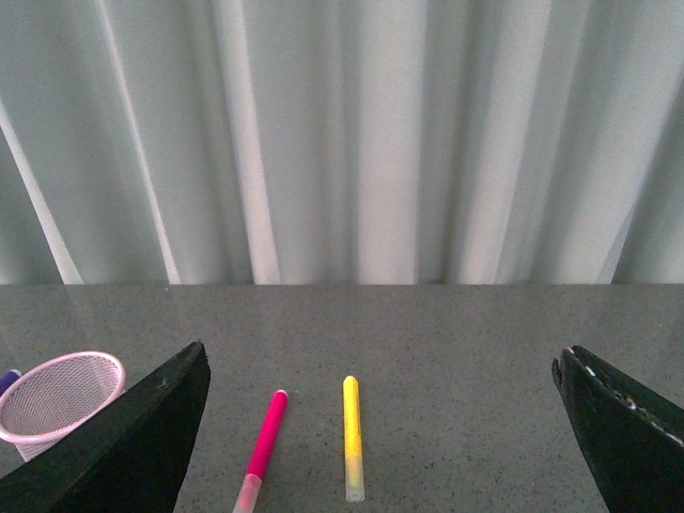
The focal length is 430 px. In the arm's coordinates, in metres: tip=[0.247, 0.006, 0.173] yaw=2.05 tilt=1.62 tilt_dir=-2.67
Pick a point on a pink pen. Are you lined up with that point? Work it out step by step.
Pink pen: at (263, 438)
Where the gripper would land if lowered straight down: below the image
Offset right in the image ≈ -0.089 m
Offset up in the image ≈ 0.197 m
Image right, in the arm's axes = (cos(yaw), sin(yaw)) = (cos(2.05), sin(2.05)) = (-0.461, 0.887)
Image up, in the arm's axes = (-sin(yaw), cos(yaw)) = (-0.887, -0.461)
Move = offset right * image right + offset up * image up = -0.089 * (-0.461, 0.887) + 0.197 * (-0.887, -0.461) = (-0.134, -0.170) m
New position = tip + move = (0.247, 0.006) + (-0.134, -0.170) = (0.113, -0.164) m
Length of the move = sqrt((-0.134)^2 + (-0.170)^2) = 0.216 m
Lined up (within 0.02 m)? 0.216 >= 0.02, so no
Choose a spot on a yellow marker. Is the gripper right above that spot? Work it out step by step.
Yellow marker: at (351, 436)
Where the gripper would land if lowered straight down: below the image
Offset right in the image ≈ -0.008 m
Offset up in the image ≈ 0.198 m
Image right, in the arm's axes = (cos(yaw), sin(yaw)) = (cos(2.05), sin(2.05)) = (-0.461, 0.887)
Image up, in the arm's axes = (-sin(yaw), cos(yaw)) = (-0.887, -0.461)
Move = offset right * image right + offset up * image up = -0.008 * (-0.461, 0.887) + 0.198 * (-0.887, -0.461) = (-0.172, -0.098) m
New position = tip + move = (0.247, 0.006) + (-0.172, -0.098) = (0.075, -0.092) m
Length of the move = sqrt((-0.172)^2 + (-0.098)^2) = 0.198 m
Lined up (within 0.02 m)? 0.198 >= 0.02, so no
